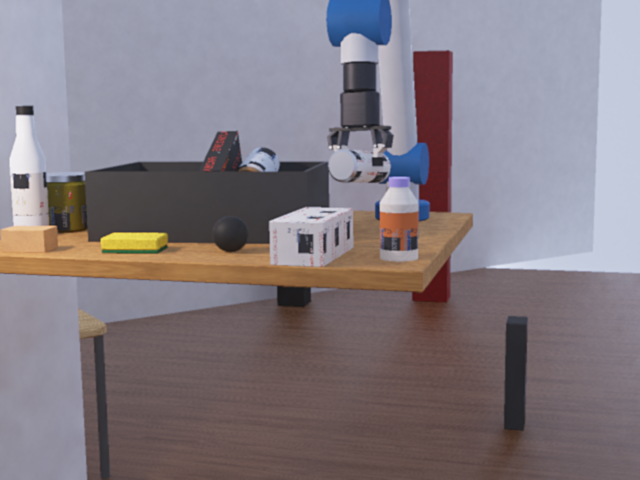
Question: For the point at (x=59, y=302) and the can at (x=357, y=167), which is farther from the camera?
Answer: The point at (x=59, y=302)

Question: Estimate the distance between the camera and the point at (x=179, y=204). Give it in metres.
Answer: 1.49 m

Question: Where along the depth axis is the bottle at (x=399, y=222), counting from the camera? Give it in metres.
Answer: 1.30 m

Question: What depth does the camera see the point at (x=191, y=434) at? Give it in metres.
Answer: 2.98 m

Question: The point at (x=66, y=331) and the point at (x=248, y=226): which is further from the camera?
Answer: The point at (x=66, y=331)

